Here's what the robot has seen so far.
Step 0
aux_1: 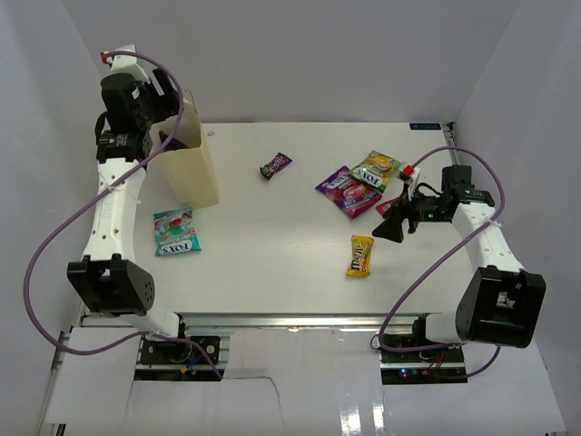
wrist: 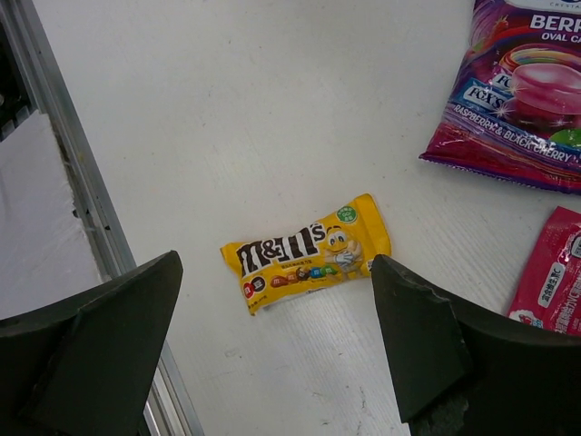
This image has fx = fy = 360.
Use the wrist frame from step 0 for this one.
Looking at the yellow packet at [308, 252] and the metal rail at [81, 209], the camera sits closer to the yellow packet.
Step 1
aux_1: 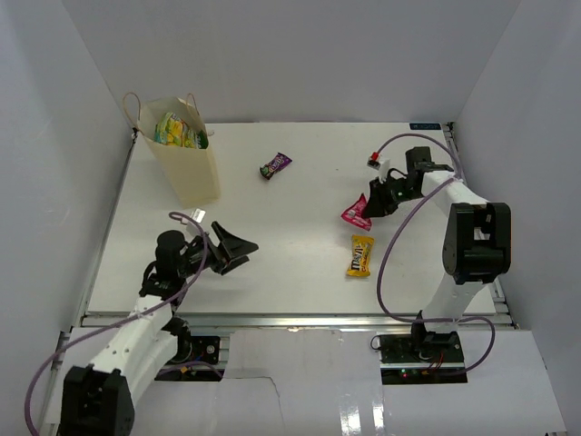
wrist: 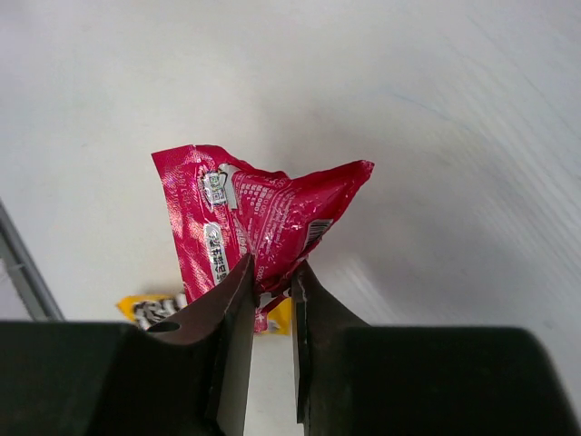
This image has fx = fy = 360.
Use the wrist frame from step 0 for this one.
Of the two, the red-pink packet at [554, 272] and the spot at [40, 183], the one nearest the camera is the red-pink packet at [554, 272].
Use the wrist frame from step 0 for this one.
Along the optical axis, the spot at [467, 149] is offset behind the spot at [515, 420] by 0.184 m.
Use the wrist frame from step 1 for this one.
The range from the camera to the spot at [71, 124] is 0.296 m.
